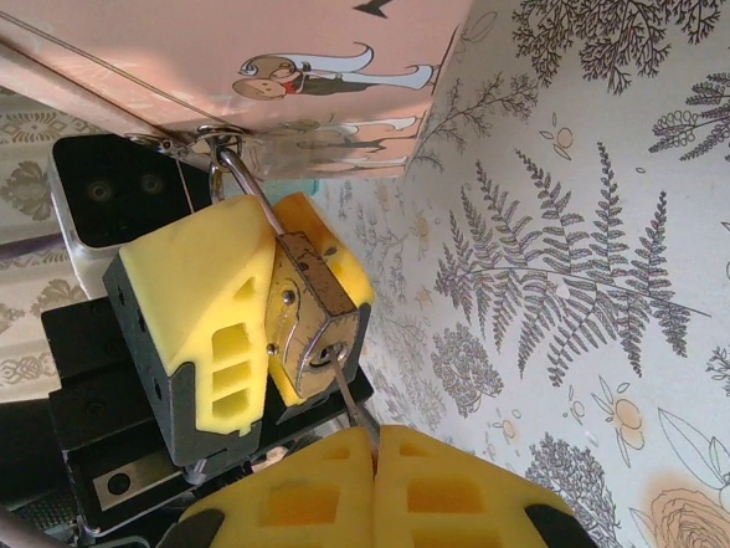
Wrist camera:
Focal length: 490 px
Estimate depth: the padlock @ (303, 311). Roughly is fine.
10 centimetres.
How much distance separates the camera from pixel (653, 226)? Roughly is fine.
15 centimetres.
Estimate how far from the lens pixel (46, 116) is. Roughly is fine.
55 centimetres.
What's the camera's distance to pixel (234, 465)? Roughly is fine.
15 centimetres.
